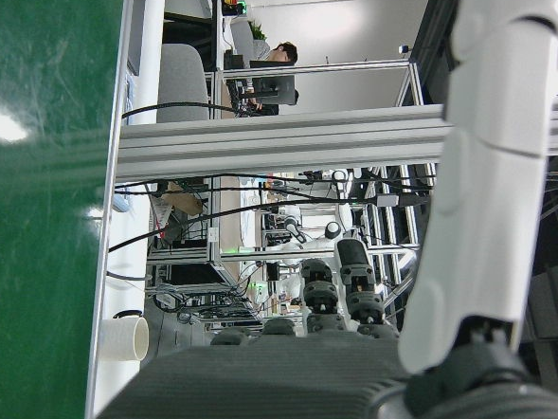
Please determine how far apart the spot at pixel <369, 326> and the spot at pixel <60, 31> are. Measure in meters.

0.230 m

Is the spot at pixel <5, 160> nearer than 0.4 m to the camera or not? Answer yes or no.

Yes

does the spot at pixel <420, 407> sit closer to the lens than the spot at pixel <60, 31> does
Answer yes or no.

Yes

Could you work out the distance between the spot at pixel <424, 264> and the spot at pixel <122, 160> in meters?

0.455 m

Which is closer to where the photo was taken from, the spot at pixel <424, 264> or the spot at pixel <122, 160>?

The spot at pixel <424, 264>

Which is the more faraway one, the spot at pixel <369, 326> or the spot at pixel <414, 338>?

The spot at pixel <369, 326>

How far is the spot at pixel <5, 160> located from the spot at pixel <414, 338> in meters?

0.189 m

